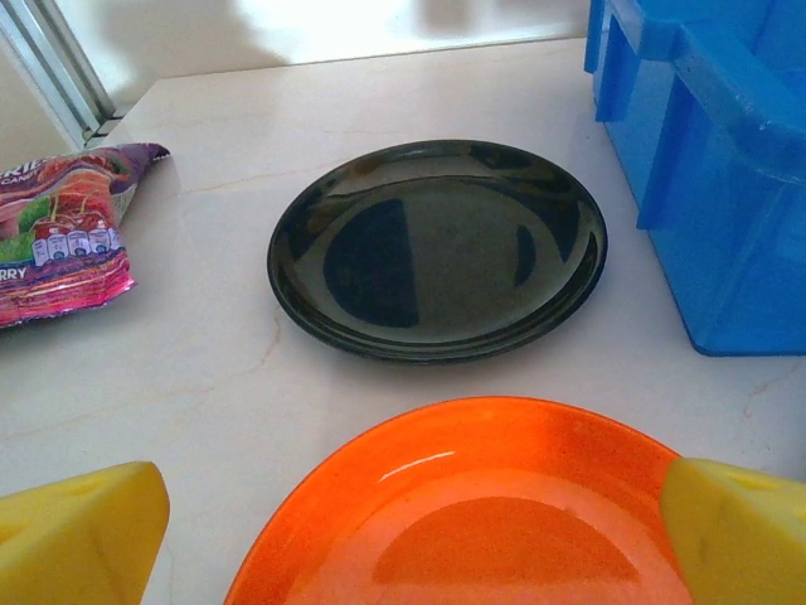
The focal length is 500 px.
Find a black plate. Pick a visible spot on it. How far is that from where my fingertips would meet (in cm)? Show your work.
Where the fingertips would meet: pixel (411, 486), depth ≈ 9.4 cm
Black plate: pixel (432, 251), depth ≈ 23.0 cm
Forward = object depth − fingertip depth = 23.0 − 9.4 = 13.6 cm
Right of the fingertips ≈ 1.2 cm
Down from the fingertips ≈ -5.8 cm
Distance = √(forward² + right² + down²) = √(13.6² + 1.2² + (-5.8)²) = 14.8 cm
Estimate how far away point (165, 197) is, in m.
0.30
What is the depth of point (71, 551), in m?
0.07
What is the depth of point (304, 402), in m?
0.19
